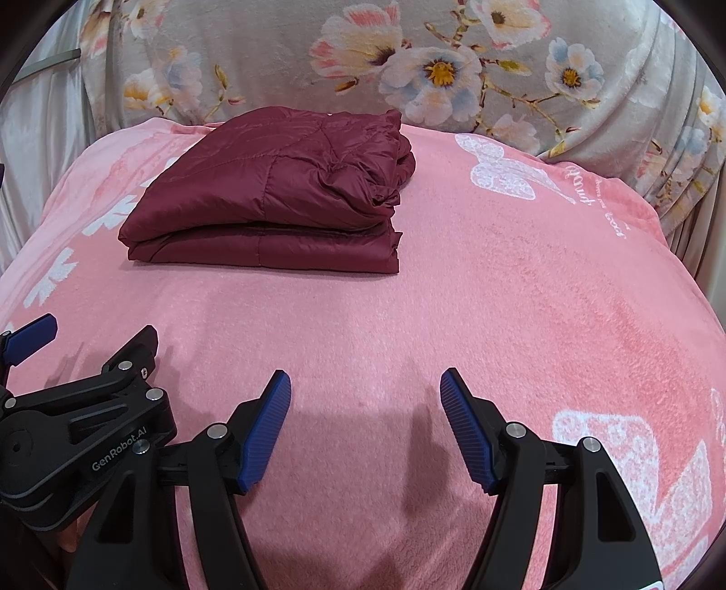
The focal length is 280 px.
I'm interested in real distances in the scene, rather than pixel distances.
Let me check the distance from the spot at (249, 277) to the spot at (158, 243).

About 100 mm, straight-line.

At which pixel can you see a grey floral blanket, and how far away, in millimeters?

(431, 68), 403 mm

